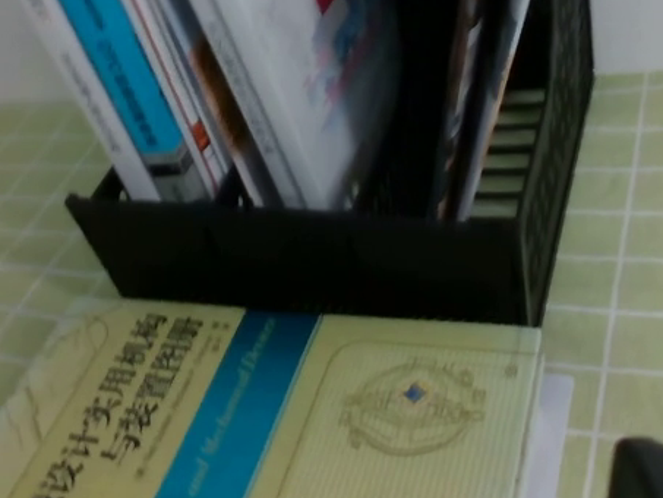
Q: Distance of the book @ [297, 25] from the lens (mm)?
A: It's 468 millimetres away.
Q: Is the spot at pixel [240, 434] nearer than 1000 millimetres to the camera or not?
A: Yes
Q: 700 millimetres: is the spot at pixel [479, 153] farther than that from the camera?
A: No
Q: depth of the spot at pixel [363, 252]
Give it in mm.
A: Somewhere near 441 millimetres.
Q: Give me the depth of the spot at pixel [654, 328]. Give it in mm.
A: Its depth is about 469 millimetres.
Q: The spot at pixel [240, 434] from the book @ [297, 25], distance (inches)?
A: Somewhere around 8.4 inches.
